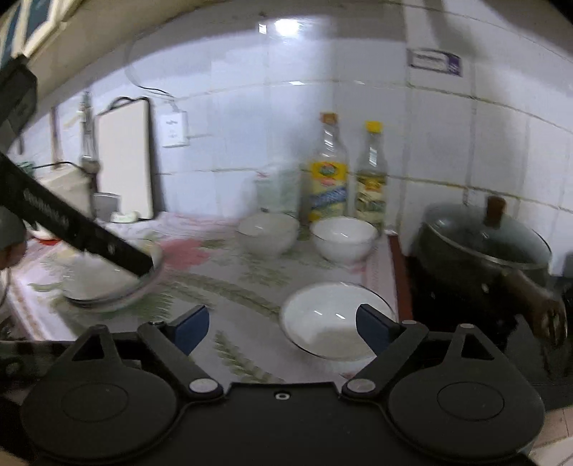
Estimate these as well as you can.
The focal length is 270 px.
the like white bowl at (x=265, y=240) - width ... 10.7 centimeters
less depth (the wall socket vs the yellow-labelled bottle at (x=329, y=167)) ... the yellow-labelled bottle
